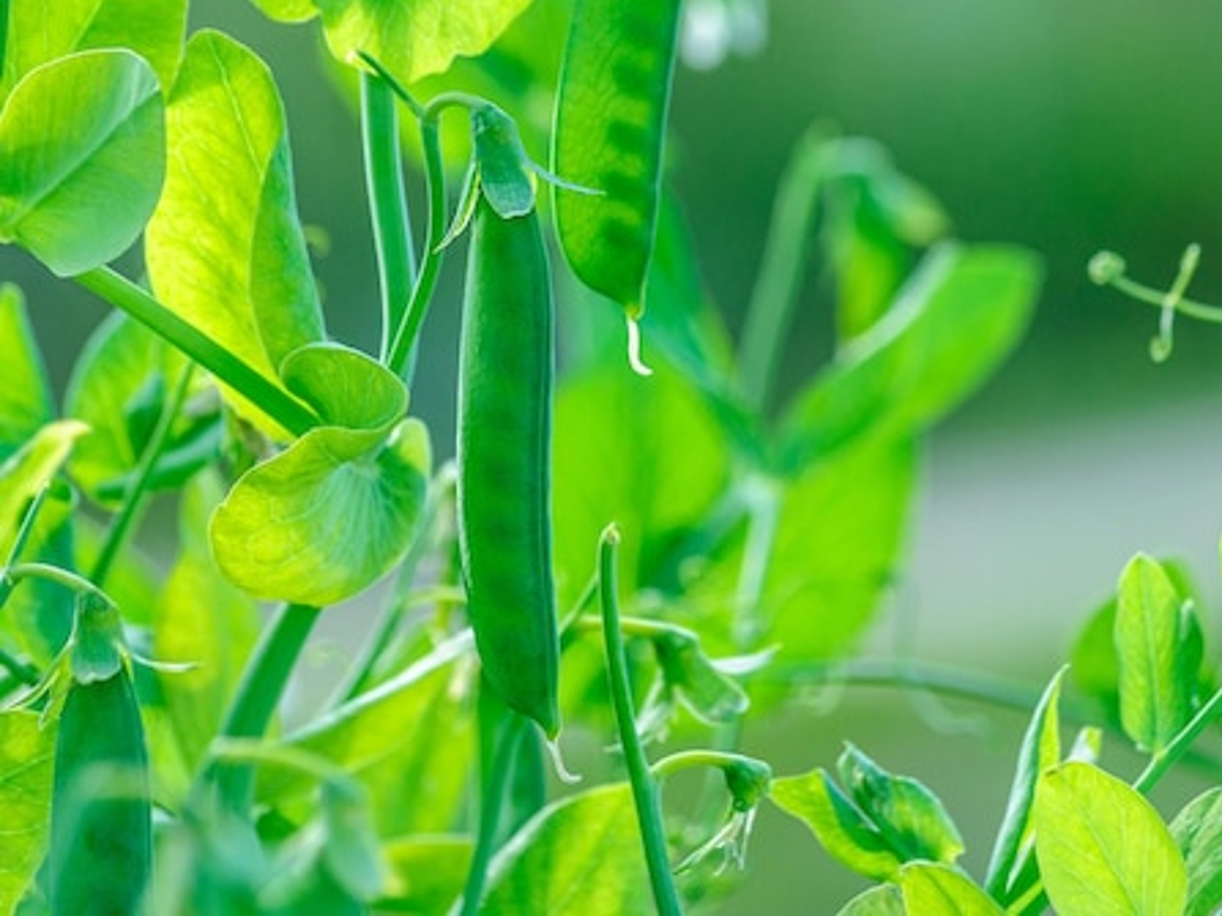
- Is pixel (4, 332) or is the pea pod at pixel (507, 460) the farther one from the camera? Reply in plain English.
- Checking pixel (4, 332) against the pea pod at pixel (507, 460), the farther from the camera turns out to be pixel (4, 332).
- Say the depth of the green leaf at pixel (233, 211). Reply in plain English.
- From the lens, the green leaf at pixel (233, 211) is about 47.0cm away.
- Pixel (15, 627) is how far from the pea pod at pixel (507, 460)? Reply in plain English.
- Measured in 3D, the distance from the pea pod at pixel (507, 460) to pixel (15, 627) is 10.6cm.
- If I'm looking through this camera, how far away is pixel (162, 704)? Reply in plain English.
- In camera coordinates, pixel (162, 704) has a depth of 52.9cm.
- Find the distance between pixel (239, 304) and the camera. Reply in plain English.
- The distance from the camera to pixel (239, 304) comes out to 47.0cm.
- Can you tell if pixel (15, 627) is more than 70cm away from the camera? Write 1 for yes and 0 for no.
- 0
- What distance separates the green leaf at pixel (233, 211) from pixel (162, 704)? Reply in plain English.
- Taking depth into account, the green leaf at pixel (233, 211) and pixel (162, 704) are 9.5cm apart.
